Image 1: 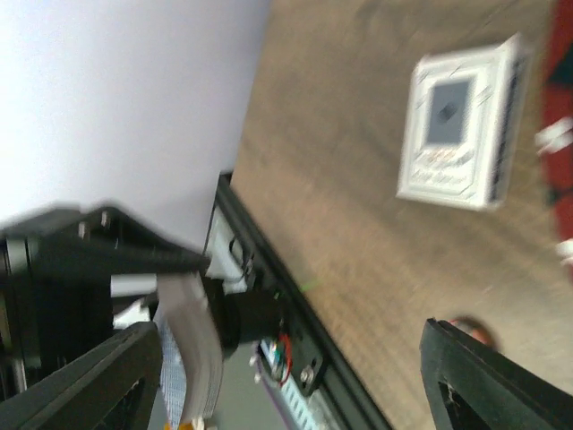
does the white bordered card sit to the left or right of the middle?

right

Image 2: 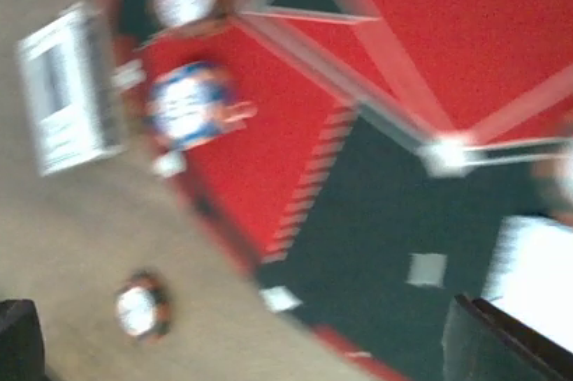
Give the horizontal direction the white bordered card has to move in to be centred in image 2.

right

